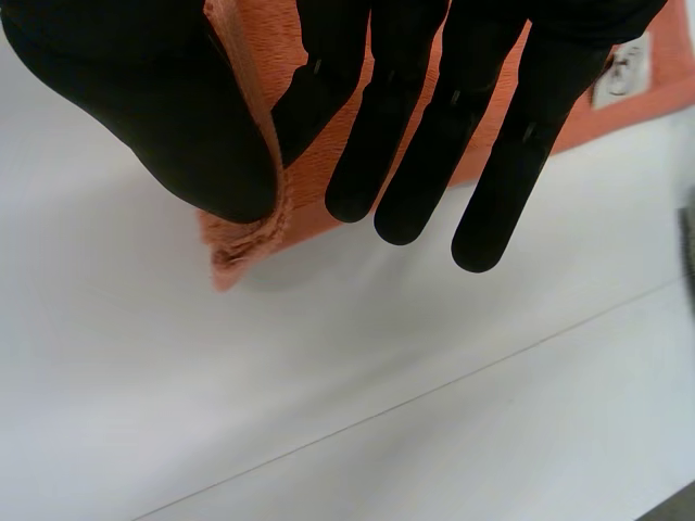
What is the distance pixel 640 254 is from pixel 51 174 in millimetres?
348

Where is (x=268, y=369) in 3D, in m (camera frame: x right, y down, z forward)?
(-0.040, 0.060, 0.228)

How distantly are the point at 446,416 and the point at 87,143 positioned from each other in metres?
0.243

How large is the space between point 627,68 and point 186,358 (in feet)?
1.077

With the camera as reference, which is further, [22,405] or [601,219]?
[601,219]

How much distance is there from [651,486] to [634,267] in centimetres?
16.3

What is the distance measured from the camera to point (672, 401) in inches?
11.92

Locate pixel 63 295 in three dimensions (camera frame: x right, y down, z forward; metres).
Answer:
(-0.132, 0.018, 0.200)

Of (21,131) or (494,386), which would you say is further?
(494,386)

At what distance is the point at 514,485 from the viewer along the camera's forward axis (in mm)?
277

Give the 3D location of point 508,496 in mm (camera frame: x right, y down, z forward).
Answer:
(108, 157, 277)

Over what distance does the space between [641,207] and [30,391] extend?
1.211 ft

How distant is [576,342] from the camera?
0.913 feet

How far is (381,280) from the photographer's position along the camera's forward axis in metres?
0.240

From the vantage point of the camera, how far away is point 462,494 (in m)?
0.268

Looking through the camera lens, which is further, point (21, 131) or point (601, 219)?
point (601, 219)

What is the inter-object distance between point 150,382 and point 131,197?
0.092 metres

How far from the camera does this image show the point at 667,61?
28.7 centimetres

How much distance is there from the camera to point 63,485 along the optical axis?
208 millimetres

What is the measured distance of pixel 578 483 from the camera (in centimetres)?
29.1

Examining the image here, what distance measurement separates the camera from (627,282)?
28.5 cm
